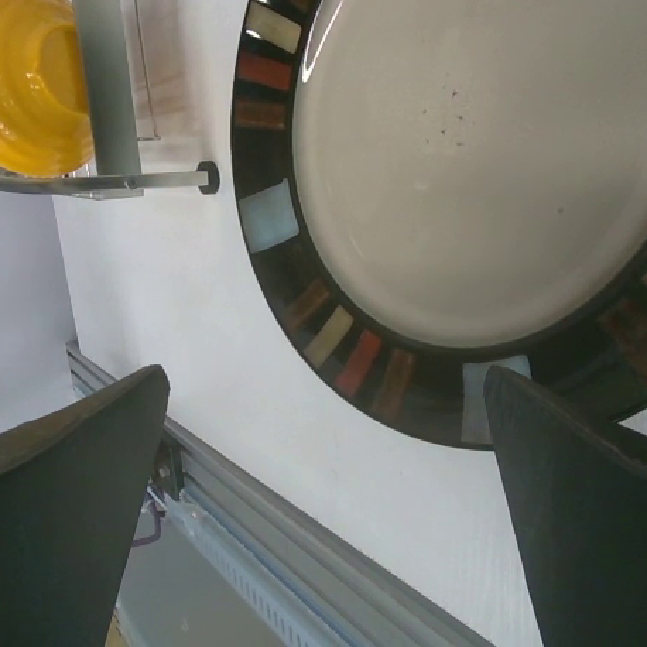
depth reading for the yellow bowl at column 0, row 43 ... 0.317 m
lateral correction for the yellow bowl at column 0, row 43 ... 0.189 m to the left
the plate at column 512, row 170 horizontal side vs hand ... Right
